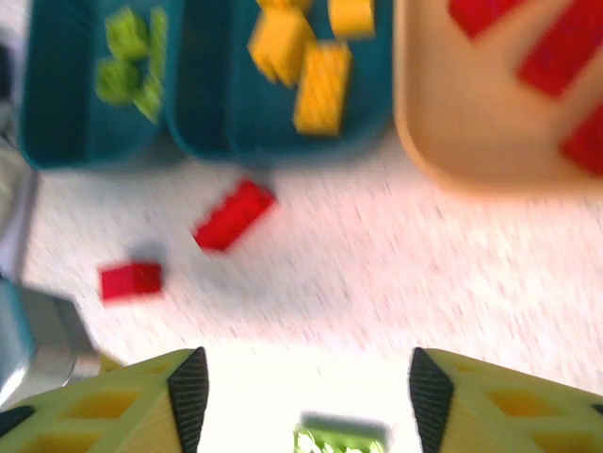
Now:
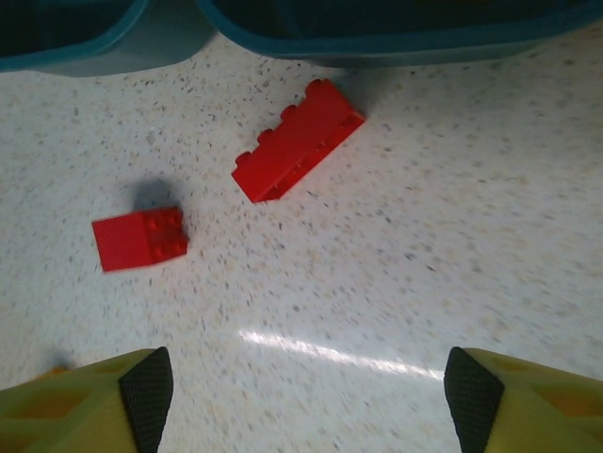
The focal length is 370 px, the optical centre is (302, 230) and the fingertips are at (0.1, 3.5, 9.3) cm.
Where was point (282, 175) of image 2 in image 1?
[226, 238]
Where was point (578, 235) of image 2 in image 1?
[402, 269]
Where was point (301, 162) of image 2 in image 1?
[238, 229]
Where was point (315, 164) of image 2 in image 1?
[246, 230]
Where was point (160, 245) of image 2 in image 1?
[144, 284]
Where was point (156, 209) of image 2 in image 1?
[145, 263]
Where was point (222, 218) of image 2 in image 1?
[187, 267]
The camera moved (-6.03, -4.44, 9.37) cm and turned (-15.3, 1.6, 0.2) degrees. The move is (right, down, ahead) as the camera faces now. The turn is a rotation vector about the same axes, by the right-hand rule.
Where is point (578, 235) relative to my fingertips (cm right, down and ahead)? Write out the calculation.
Same point in image 1: (402, 269)
Lens distortion: small
Corrected for the turn = (402, 269) rotated by (15.3, -1.6, -0.2) degrees = (392, 169)
Shift in x = 392 − 578 = -186 px
Pixels from centre = 392 − 302 = 90 px
Depth = (focal length × move right − pixels from centre × move ahead) / shift = (370 × (-6.03) − 90 × 9.37) / (-186) = (-2231.1 − 843.3) / (-186) = -3074.4 / (-186) = 16.5 cm
Right of the camera ≈ 12.5 cm
Down from the camera ≈ 0.2 cm
From the fingertips = (right, down, depth) − fingertips = (12.5, 0.2, 16.5) − (0.1, 3.5, 9.3) = (12.4, -3.3, 7.2) cm
Would the fingertips close on that exact spot? no
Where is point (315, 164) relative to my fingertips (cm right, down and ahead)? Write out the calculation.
Same point in image 1: (246, 230)
Lens distortion: small
Corrected for the turn = (246, 230) rotated by (15.3, -1.6, -0.2) degrees = (233, 129)
Shift in x = 233 − 315 = -82 px
Pixels from centre = 233 − 302 = -69 px
Depth = (focal length × move right − pixels from centre × move ahead) / shift = (370 × (-6.03) − (-69) × 9.37) / (-82) = (-2231.1 − (-646.53)) / (-82) = -1584.57 / (-82) = 19.3 cm
Right of the camera = (x − centre x) × depth / focal length = (315 − 302) × 19.3 / 370 = 0.7 cm
Down from the camera = (y − centre y) × depth / focal length = (164 − 230) × 19.3 / 370 = -3.4 cm
From the fingertips = (right, down, depth) − fingertips = (0.7, -3.4, 19.3) − (0.1, 3.5, 9.3) = (0.6, -6.9, 10.0) cm
Would the fingertips close on that exact spot? no
